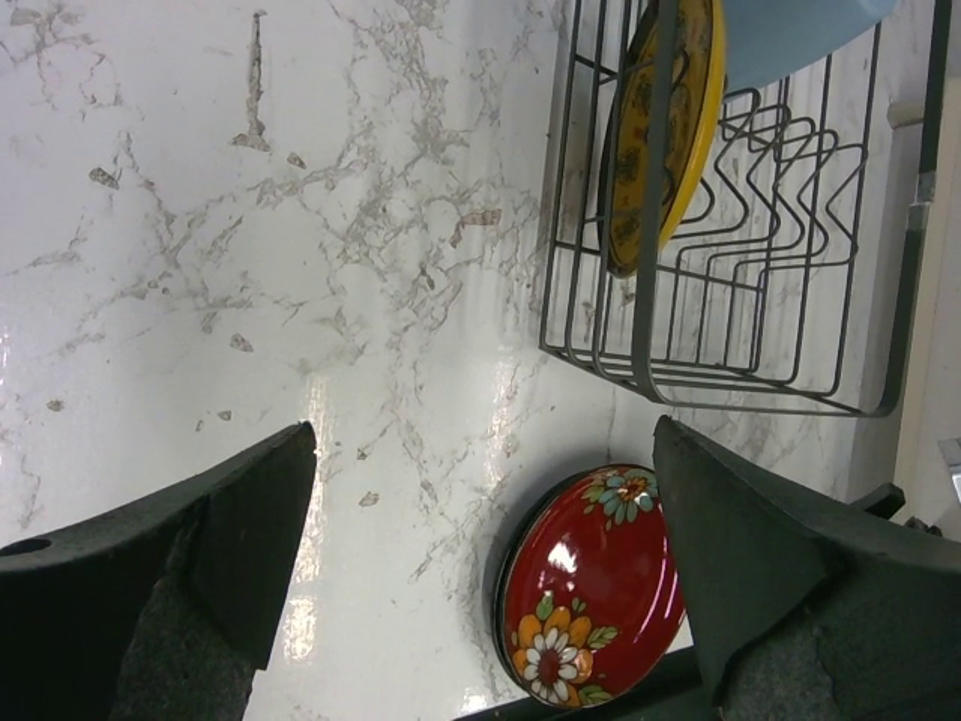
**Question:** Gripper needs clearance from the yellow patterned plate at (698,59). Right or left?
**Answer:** left

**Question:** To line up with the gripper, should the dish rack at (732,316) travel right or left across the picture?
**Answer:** left

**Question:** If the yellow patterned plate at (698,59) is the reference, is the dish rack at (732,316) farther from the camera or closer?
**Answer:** farther

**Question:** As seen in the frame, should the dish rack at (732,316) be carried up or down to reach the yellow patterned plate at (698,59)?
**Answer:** up

